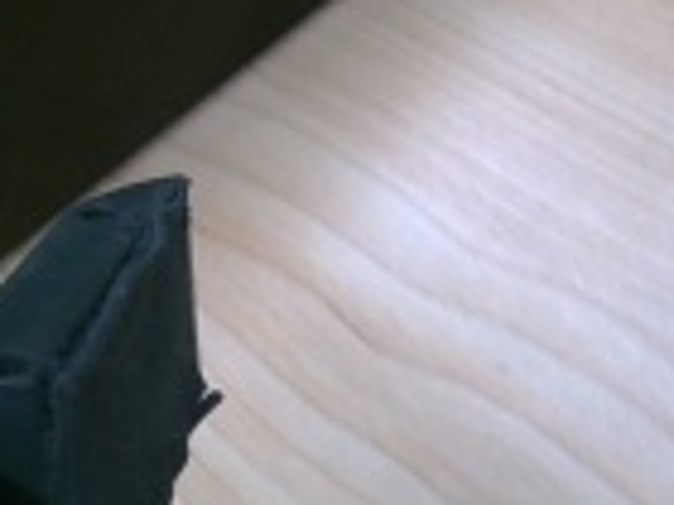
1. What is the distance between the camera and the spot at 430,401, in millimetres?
189
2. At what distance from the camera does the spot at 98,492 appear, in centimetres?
8
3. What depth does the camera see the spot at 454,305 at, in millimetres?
198
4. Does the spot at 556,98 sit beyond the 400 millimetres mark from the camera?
nope
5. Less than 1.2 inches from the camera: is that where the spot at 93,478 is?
nope
